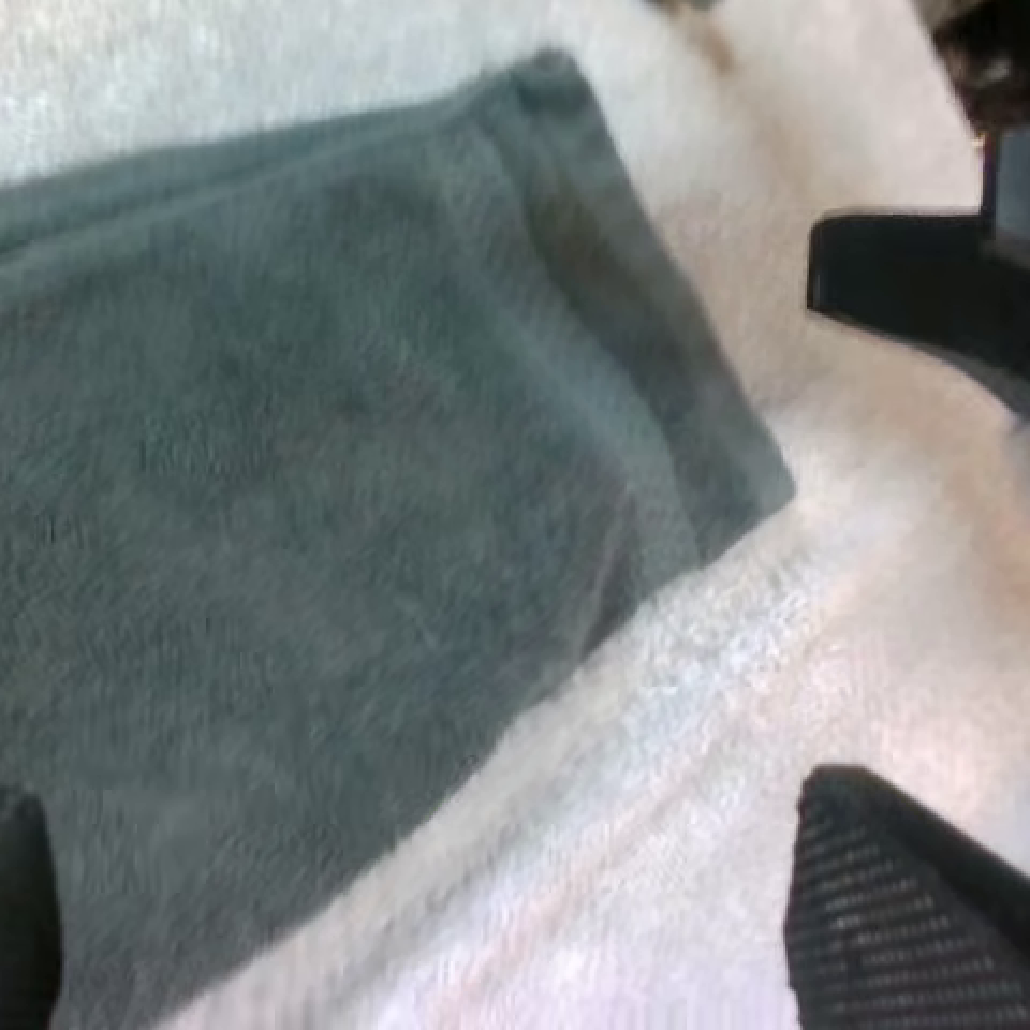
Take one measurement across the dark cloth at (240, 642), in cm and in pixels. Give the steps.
Physical span ≈ 15.5 cm
Opposite edges: (118, 163), (310, 914)
Span in pixels = √((310 − 118)² + (914 − 163)²) = 775 px
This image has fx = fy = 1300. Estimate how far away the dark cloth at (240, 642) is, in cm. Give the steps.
Depth = focal length × physical span / span in pixels = 1300 × 15.5 / 775 = 26.0 cm
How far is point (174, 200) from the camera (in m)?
0.272
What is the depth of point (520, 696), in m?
0.306
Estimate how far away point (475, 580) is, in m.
0.305
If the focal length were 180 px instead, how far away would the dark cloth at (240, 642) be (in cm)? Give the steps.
Depth = focal length × physical span / span in pixels = 180 × 15.5 / 775 = 3.6 cm
